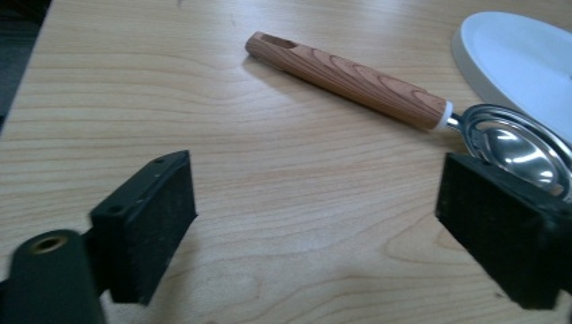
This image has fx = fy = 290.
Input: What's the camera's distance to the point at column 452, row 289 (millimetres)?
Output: The depth is 117 mm.
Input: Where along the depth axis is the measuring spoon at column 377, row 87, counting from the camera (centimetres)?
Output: Roughly 15.9 cm.
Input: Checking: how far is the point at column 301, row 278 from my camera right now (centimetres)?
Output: It's about 10.7 cm away.
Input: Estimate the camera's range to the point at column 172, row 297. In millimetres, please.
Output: About 95 mm from the camera.
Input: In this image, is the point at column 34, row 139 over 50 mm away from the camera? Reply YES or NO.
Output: YES
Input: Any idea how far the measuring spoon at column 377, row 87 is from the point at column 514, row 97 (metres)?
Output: I'd say 0.112 m.
